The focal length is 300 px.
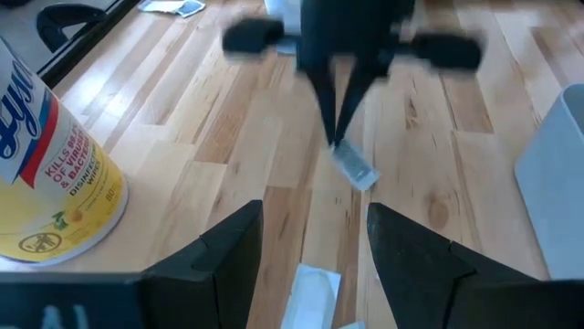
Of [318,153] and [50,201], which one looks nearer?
[50,201]

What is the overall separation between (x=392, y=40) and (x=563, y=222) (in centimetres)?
17.5

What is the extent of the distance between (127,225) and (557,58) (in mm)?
526

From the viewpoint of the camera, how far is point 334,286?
222 mm

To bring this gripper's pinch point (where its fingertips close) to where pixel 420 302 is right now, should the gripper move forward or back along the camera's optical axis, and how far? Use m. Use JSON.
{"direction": "back", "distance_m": 0.036}

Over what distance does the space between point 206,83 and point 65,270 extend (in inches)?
9.83

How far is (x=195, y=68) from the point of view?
0.401 metres

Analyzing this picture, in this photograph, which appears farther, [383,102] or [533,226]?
[383,102]

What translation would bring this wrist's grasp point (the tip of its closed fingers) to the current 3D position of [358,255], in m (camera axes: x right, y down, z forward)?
(0.041, 0.051, 0.126)

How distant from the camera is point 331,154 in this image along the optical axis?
11.72 inches

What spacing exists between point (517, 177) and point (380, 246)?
9.61 inches

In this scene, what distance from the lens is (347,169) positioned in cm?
28.4

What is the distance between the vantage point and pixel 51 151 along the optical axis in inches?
7.59

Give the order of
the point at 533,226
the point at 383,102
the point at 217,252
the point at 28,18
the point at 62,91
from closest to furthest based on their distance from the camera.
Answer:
the point at 217,252, the point at 533,226, the point at 383,102, the point at 62,91, the point at 28,18

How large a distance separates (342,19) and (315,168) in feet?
0.494

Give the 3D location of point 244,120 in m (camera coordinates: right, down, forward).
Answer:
(-0.057, -0.053, 0.336)

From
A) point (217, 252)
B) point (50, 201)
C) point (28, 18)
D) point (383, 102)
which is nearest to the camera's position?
point (217, 252)

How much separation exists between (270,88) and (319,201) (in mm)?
172

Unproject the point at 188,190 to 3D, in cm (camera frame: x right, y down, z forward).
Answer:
(-10.1, 2.2, 28.2)

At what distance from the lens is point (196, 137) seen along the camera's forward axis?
0.323m

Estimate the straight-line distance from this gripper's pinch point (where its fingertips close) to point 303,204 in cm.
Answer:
15.8

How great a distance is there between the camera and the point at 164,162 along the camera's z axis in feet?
1.002

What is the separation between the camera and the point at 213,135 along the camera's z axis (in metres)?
0.324

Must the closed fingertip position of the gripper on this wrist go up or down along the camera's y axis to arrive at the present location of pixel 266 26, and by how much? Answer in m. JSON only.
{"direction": "up", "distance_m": 0.121}

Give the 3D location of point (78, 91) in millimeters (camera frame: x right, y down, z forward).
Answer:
(-283, -99, 385)

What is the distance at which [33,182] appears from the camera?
0.187 meters
